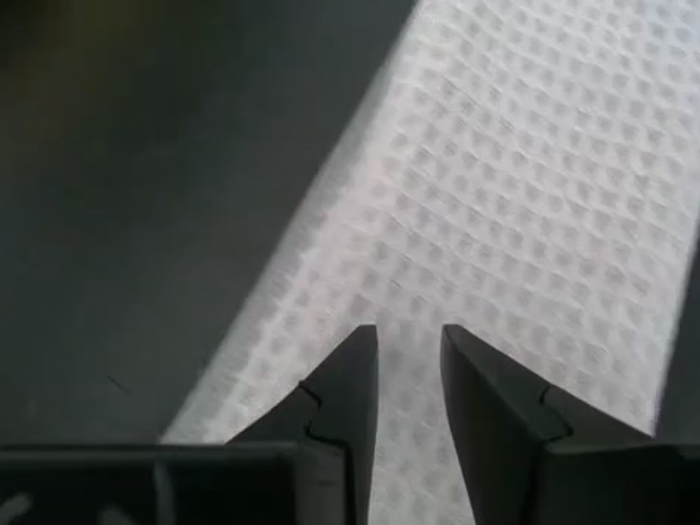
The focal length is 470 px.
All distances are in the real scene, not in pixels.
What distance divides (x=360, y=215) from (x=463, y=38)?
6.5 cm

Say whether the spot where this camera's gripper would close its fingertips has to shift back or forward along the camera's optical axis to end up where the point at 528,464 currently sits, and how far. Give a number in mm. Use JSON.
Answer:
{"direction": "back", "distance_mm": 49}

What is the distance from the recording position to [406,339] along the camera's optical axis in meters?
0.121

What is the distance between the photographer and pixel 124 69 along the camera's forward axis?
0.480 ft

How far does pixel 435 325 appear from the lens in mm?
122

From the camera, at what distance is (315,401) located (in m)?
0.069

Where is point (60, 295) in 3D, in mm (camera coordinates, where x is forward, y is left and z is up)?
(131, 79, -9)

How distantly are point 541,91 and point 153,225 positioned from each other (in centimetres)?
12.0

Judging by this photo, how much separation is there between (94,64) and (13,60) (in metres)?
0.024

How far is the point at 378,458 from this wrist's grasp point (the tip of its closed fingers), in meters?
0.029

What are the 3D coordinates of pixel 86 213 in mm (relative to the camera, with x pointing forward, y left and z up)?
(136, 74, 14)

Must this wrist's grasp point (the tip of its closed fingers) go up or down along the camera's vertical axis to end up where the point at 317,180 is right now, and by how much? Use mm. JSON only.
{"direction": "up", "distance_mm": 44}

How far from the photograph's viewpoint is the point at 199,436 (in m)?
0.121

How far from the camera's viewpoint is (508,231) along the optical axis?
12.7 cm

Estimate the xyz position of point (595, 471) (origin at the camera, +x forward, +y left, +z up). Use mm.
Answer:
(46, -25, -21)

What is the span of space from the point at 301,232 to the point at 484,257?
5.1 cm

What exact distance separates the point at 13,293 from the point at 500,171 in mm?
138

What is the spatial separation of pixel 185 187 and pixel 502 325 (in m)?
0.096

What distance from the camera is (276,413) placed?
0.066m

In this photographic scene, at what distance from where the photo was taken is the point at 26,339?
0.420ft

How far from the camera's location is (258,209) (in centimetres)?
13.7

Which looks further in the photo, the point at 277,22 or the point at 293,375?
the point at 277,22

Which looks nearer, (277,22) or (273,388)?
(273,388)

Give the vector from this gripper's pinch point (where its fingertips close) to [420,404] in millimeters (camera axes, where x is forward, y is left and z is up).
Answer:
(9, -3, -16)
